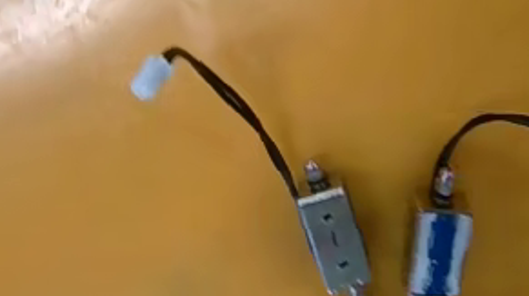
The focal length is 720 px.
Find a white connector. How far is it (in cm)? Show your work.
Location: (148, 82)
Opposite edges: (138, 96), (165, 57)
Span in pixels = sqrt((165 - 138)^2 + (96 - 57)^2) = 47 px
True span: about 1.3 cm
Distance from the camera = focal length * true span / span in pixels = 720 * 1.3 / 47 = 19.9 cm
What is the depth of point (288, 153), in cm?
20.6
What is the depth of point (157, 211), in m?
0.207
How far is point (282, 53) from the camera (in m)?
0.199
